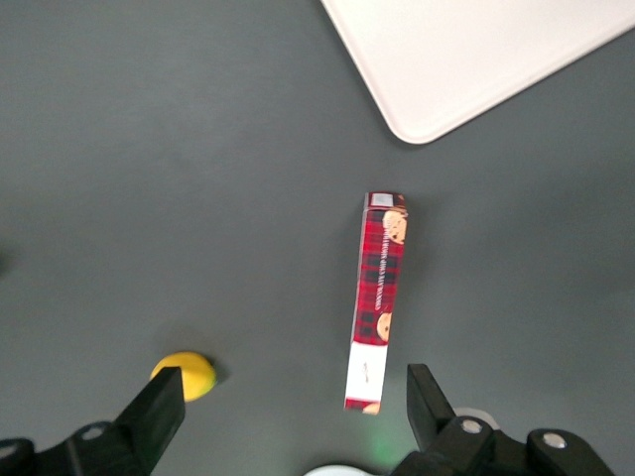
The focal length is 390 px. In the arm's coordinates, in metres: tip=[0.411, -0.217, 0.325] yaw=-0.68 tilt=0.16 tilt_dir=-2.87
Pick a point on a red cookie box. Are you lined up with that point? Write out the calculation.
Red cookie box: at (378, 298)
Where the gripper would land: (332, 211)
Error right in the image ≈ 0.053 m
Error up in the image ≈ -0.075 m
Image right, in the arm's axes = (cos(yaw), sin(yaw)) = (cos(-0.68), sin(-0.68)) = (0.778, -0.629)
Image up, in the arm's axes = (-sin(yaw), cos(yaw)) = (0.629, 0.778)
Move = error right * image right + error up * image up = 0.053 * (0.778, -0.629) + (-0.075) * (0.629, 0.778) = (-0.006, -0.092) m
Goal = tip + move = (0.411, -0.217) + (-0.006, -0.092) = (0.405, -0.309) m
Distance to move = sqrt((-0.006)^2 + (-0.092)^2) = 0.092 m
Lined up (within 0.02 m)? 0.092 >= 0.02, so no
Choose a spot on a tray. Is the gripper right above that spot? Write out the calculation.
Tray: at (466, 59)
Where the gripper would land: (332, 211)
Error right in the image ≈ 0.139 m
Error up in the image ≈ 0.162 m
Image right, in the arm's axes = (cos(yaw), sin(yaw)) = (cos(-0.68), sin(-0.68)) = (0.778, -0.629)
Image up, in the arm's axes = (-sin(yaw), cos(yaw)) = (0.629, 0.778)
Move = error right * image right + error up * image up = 0.139 * (0.778, -0.629) + 0.162 * (0.629, 0.778) = (0.210, 0.039) m
Goal = tip + move = (0.411, -0.217) + (0.210, 0.039) = (0.621, -0.178) m
Distance to move = sqrt(0.210^2 + 0.039^2) = 0.214 m
Lined up (within 0.02 m)? 0.214 >= 0.02, so no
